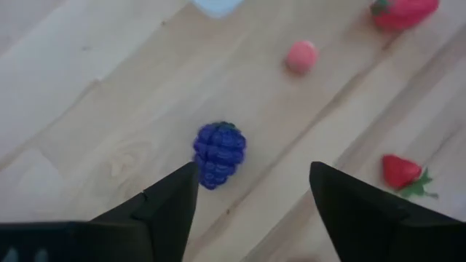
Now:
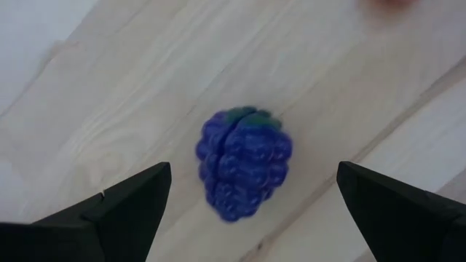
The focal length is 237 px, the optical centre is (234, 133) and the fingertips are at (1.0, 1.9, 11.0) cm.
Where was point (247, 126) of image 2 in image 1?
[222, 130]
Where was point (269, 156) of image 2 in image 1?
[234, 146]
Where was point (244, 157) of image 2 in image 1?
[221, 146]
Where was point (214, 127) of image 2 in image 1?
[205, 131]
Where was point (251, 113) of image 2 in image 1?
[225, 124]
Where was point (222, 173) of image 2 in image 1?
[209, 156]
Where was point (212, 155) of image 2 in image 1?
[204, 145]
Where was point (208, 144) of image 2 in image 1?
[201, 141]
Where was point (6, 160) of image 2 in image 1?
[48, 159]
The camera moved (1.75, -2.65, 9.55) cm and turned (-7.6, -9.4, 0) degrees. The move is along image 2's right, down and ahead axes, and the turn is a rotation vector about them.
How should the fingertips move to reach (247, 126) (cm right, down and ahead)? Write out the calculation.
In image 1: (222, 130)
Lens distortion: small
With the camera's turn undone = (222, 130) rotated by (7.6, 9.4, 0) degrees = (261, 98)
Shift in y = 98 - 126 = -28 px
Pixels from centre = 98 - 133 = -35 px
Depth = (focal length * move down - pixels from centre * move ahead) / shift = (237 * (-2.65) - (-35) * 9.55) / (-28) = (-628.05 - (-334.25)) / (-28) = -293.8 / (-28) = 10.5 cm
Right of the camera = (x - centre x) * depth / focal length = (247 - 234) * 10.5 / 237 = 0.6 cm
Down from the camera = (y - centre y) * depth / focal length = (126 - 133) * 10.5 / 237 = -0.3 cm
Offset = (right, down, depth) - fingertips = (0.6, -0.3, 10.5) - (1.0, 1.9, 11.0) = (-0.4, -2.2, -0.5) cm
Between the fingers? no
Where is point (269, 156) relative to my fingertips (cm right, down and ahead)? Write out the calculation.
In image 1: (234, 146)
Lens distortion: small
With the camera's turn undone = (234, 146) rotated by (7.6, 9.4, 0) degrees = (273, 114)
Shift in y = 114 - 156 = -42 px
Pixels from centre = 114 - 133 = -19 px
Depth = (focal length * move down - pixels from centre * move ahead) / shift = (237 * (-2.65) - (-19) * 9.55) / (-42) = (-628.05 - (-181.45)) / (-42) = -446.6 / (-42) = 10.6 cm
Right of the camera = (x - centre x) * depth / focal length = (269 - 234) * 10.6 / 237 = 1.6 cm
Down from the camera = (y - centre y) * depth / focal length = (156 - 133) * 10.6 / 237 = 1.0 cm
Offset = (right, down, depth) - fingertips = (1.6, 1.0, 10.6) - (1.0, 1.9, 11.0) = (0.6, -0.9, -0.4) cm
Between the fingers? yes
